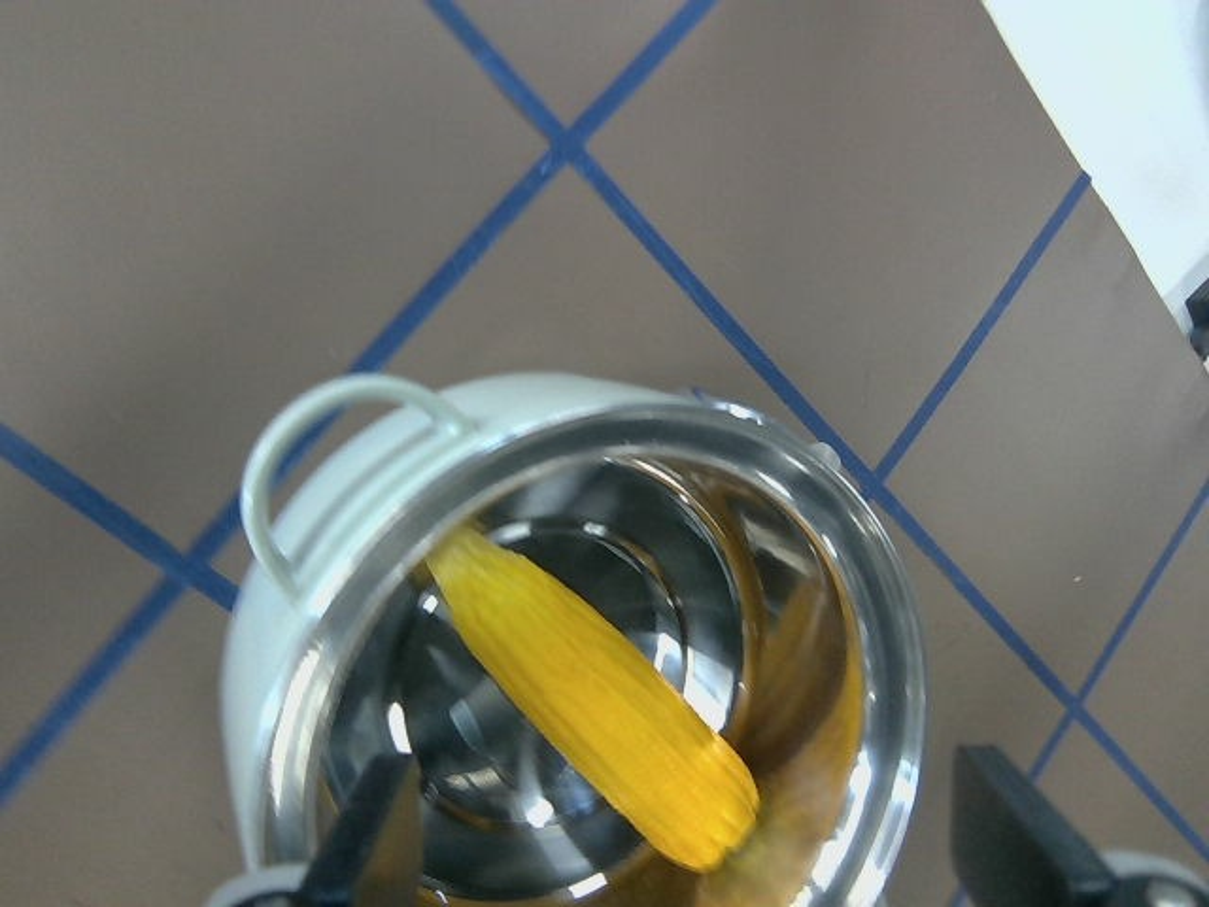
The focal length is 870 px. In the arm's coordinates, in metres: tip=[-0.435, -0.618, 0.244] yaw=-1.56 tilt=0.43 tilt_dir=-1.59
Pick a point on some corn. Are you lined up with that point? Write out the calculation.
Corn: pixel (577, 679)
Going straight down, the gripper lands at: (450, 568)
Error right in the picture ≈ 0.042 m
Error up in the picture ≈ -0.042 m
Picture right, in the arm's axes = (cos(yaw), sin(yaw)) = (cos(-1.56), sin(-1.56)) = (0.011, -1.000)
Picture up, in the arm's axes = (-sin(yaw), cos(yaw)) = (1.000, 0.011)
Move = error right × picture right + error up × picture up = 0.042 × (0.011, -1.000) + (-0.042) × (1.000, 0.011) = (-0.042, -0.042) m
Target = tip + move = (-0.435, -0.618) + (-0.042, -0.042) = (-0.477, -0.660) m
Length of the move = √((-0.042)² + (-0.042)²) = 0.059 m
Lined up (within 0.02 m)? 0.059 ≥ 0.02, so no
